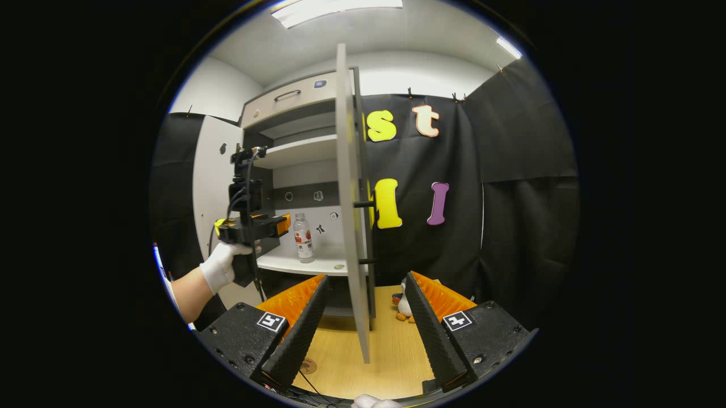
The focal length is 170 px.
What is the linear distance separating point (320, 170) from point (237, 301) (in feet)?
2.471

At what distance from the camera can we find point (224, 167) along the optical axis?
43.6 cm

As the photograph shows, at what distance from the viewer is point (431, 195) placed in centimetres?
100.4

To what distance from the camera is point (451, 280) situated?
111.2 centimetres

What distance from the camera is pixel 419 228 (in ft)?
3.451

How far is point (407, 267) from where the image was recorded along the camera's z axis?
3.641ft

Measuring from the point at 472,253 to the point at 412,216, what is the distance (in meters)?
0.599

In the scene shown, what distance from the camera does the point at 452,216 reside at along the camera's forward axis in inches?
40.38

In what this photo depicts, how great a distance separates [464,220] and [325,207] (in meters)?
0.901

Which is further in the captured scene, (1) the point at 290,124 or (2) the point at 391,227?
(2) the point at 391,227

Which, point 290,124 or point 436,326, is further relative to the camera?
point 290,124

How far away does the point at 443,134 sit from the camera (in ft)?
2.987

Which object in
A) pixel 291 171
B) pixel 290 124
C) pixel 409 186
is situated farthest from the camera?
pixel 409 186

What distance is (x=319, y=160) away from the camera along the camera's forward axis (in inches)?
28.90

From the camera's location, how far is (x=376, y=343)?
1.492 feet

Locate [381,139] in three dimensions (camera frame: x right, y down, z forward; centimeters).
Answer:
(11.0, -54.4, 94.2)

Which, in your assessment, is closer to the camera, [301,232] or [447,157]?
[301,232]

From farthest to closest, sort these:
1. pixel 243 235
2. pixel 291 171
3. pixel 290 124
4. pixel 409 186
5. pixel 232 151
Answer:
pixel 409 186, pixel 291 171, pixel 290 124, pixel 232 151, pixel 243 235

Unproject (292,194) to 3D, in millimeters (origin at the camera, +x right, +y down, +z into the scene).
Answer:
(-349, -129, 795)

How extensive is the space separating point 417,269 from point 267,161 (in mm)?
1163

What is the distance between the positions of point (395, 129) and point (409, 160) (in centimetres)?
25.1

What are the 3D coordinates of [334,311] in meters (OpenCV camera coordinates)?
(-0.113, 0.421, 0.573)

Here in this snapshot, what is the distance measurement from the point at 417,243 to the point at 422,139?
2.517 ft
